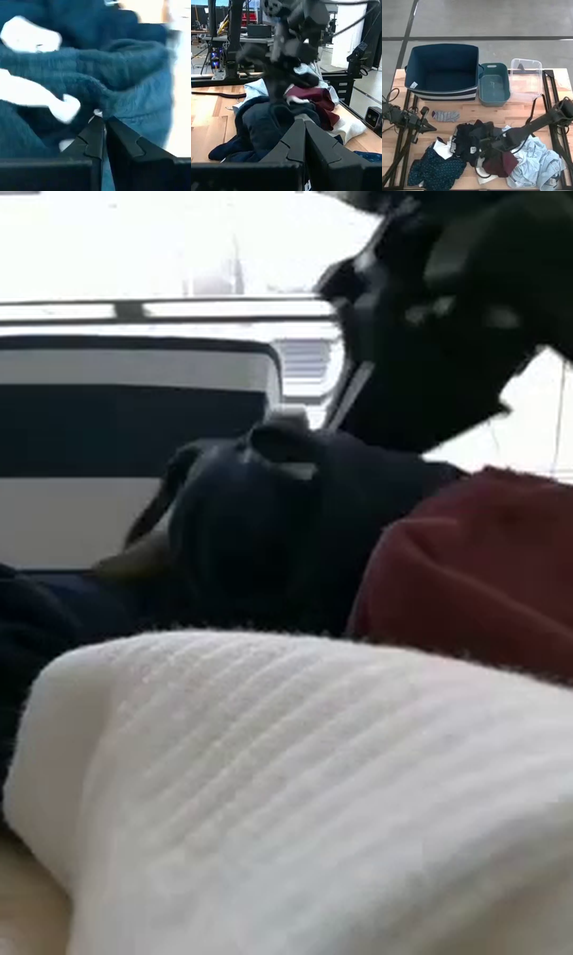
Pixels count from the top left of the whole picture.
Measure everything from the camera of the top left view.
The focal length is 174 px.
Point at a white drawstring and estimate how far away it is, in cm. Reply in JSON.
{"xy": [23, 90], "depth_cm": 11.3}
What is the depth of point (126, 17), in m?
0.189
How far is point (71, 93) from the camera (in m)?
0.119
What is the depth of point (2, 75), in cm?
11.6
